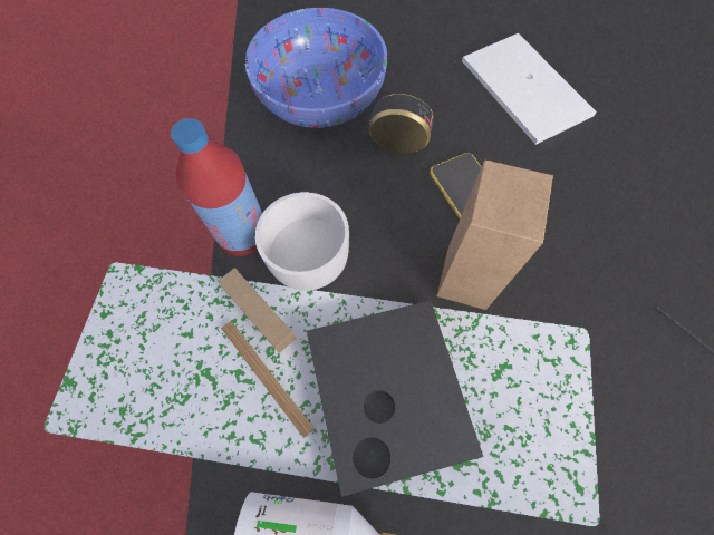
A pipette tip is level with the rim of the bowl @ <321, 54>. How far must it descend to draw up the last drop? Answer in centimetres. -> 7.5 centimeters
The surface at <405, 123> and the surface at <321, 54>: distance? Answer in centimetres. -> 22.1 centimeters
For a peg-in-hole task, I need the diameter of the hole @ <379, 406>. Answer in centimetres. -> 3.4 centimeters
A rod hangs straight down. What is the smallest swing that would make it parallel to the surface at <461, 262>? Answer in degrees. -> 0 degrees
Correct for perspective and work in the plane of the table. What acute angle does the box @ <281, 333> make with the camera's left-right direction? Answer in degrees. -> 47 degrees
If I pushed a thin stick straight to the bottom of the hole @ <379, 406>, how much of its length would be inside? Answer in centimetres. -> 1.9 centimeters
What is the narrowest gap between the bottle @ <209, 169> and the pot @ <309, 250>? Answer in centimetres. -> 0.5 centimeters
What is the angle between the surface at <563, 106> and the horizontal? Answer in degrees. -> 0 degrees
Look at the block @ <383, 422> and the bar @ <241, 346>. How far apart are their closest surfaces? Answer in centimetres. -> 1.5 centimeters
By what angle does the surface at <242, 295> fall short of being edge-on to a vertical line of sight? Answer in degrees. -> 90 degrees
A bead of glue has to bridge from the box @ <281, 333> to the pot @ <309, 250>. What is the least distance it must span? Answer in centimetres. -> 2.9 centimeters
